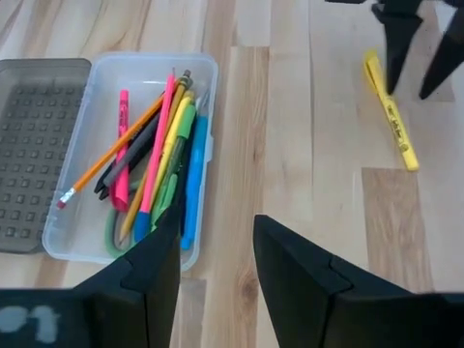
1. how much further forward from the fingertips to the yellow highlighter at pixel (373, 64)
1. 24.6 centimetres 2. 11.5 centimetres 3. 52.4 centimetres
1
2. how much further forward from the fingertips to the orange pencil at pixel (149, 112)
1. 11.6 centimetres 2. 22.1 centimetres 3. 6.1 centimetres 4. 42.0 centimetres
2
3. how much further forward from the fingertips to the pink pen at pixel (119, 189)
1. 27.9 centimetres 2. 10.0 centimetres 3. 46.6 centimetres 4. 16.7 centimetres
4
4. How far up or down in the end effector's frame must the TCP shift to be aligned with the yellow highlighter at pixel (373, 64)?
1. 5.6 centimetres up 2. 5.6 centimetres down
1
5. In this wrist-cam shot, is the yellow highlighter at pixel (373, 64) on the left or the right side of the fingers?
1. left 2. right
2
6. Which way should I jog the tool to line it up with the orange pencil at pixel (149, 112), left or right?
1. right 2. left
2
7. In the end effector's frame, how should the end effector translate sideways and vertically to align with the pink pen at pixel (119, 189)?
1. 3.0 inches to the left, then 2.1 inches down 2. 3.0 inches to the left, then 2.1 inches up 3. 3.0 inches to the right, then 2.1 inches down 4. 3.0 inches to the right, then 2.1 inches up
1
